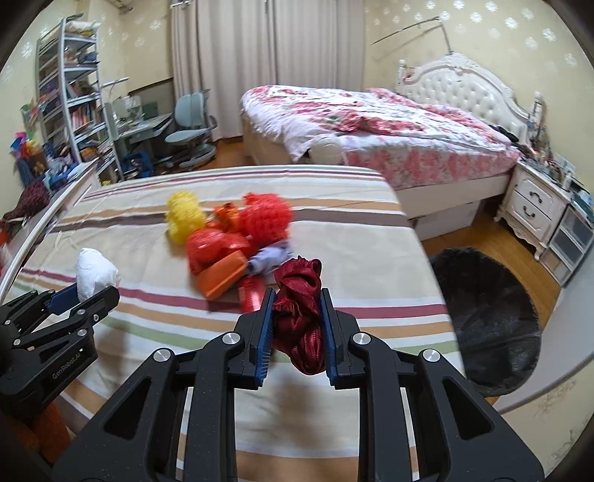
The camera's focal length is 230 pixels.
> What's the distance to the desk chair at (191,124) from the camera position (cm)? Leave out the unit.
204.6
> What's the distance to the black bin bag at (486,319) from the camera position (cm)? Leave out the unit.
30.4
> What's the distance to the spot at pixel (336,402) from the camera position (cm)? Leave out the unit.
12.9
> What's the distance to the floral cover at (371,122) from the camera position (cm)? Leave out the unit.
67.7
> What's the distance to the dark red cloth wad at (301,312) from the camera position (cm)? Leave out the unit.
10.4
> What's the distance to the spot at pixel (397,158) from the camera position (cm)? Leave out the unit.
70.2
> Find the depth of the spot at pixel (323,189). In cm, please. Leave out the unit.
35.3
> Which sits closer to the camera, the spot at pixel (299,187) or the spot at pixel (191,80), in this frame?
spot at pixel (299,187)
